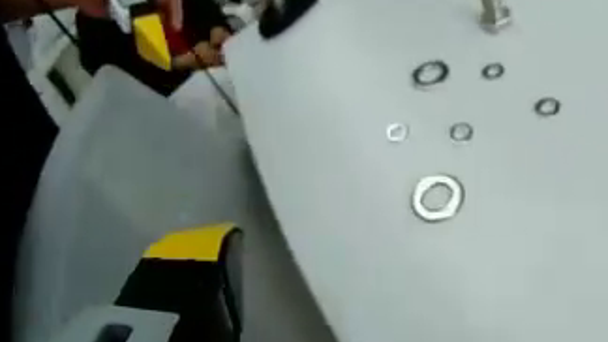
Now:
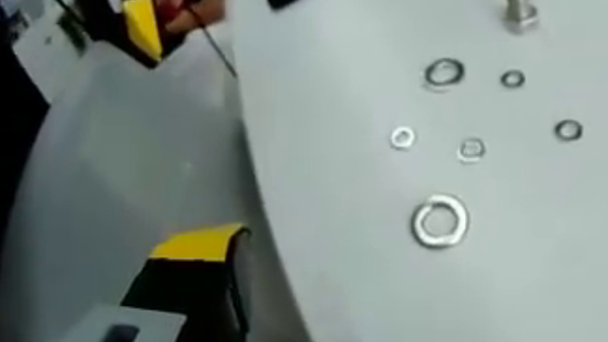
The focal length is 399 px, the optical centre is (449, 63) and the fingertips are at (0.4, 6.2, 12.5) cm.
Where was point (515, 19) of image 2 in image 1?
[490, 21]
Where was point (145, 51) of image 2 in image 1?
[154, 63]
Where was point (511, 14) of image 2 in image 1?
[487, 16]
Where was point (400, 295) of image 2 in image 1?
[404, 269]
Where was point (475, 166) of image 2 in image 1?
[465, 147]
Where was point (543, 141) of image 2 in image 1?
[525, 119]
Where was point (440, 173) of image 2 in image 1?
[433, 158]
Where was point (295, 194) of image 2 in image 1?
[301, 195]
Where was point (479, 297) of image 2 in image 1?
[478, 262]
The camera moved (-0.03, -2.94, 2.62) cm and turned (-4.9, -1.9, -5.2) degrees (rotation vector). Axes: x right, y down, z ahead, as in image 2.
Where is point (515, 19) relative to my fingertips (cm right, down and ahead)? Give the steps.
In image 1: (490, 21)
Lens distortion: small
With the camera's turn undone = (490, 21) rotated by (4.9, 1.9, 5.2) degrees = (509, -10)
Parallax in y = -10 - 19 = -29 px
Pixels from centre = -10 - 63 = -73 px
Depth = (focal length × move down - pixels from centre × move ahead) / parallax = (399 × (-2.94) - (-73) × 2.62) / (-29) = (-1173.06 - (-191.26)) / (-29) = -981.8 / (-29) = 33.9 cm
Right of the camera = (x - centre x) × depth / focal length = (515 - 449) × 33.9 / 399 = 5.6 cm
Down from the camera = (y - centre y) × depth / focal length = (19 - 63) × 33.9 / 399 = -3.7 cm
From the fingertips = (right, down, depth) - fingertips = (5.6, -3.7, 33.9) - (0.4, 6.2, 12.5) = (5.2, -9.9, 21.4) cm
Between the fingers? no
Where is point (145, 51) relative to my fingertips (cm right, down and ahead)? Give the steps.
In image 1: (154, 63)
Lens distortion: too large to triangulate
Depth by eye ≈ 17.5 cm
Right of the camera ≈ -17.0 cm
Down from the camera ≈ -0.6 cm
From the fingertips = (right, down, depth) - fingertips = (-17.0, -0.6, 17.5) - (0.4, 6.2, 12.5) = (-17.4, -6.8, 5.0) cm
Between the fingers? no
